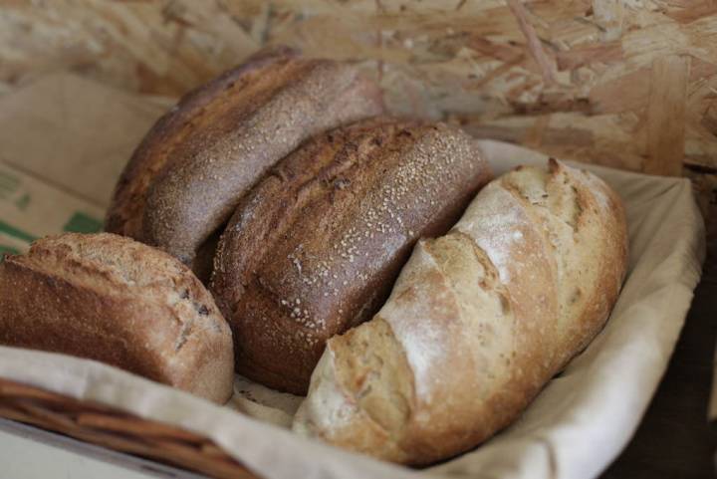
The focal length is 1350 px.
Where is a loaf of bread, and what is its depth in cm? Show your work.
Location: (476, 322)
Edges: (336, 444), (613, 193)
Size in pixels = sqrt((613 - 336)^2 + (444 - 193)^2) = 374 px
Physical size ≈ 22.8 cm
Distance = focal length * physical size / size in pixels = 1350 * 22.8 / 374 = 82.3 cm
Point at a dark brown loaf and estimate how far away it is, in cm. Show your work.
Location: (335, 238)
Edges: (235, 350), (444, 124)
Size in pixels = sqrt((444 - 235)^2 + (350 - 124)^2) = 308 px
Physical size ≈ 20.2 cm
Distance = focal length * physical size / size in pixels = 1350 * 20.2 / 308 = 88.5 cm
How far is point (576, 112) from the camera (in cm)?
100.3
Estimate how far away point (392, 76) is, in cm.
107.4
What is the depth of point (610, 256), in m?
0.89
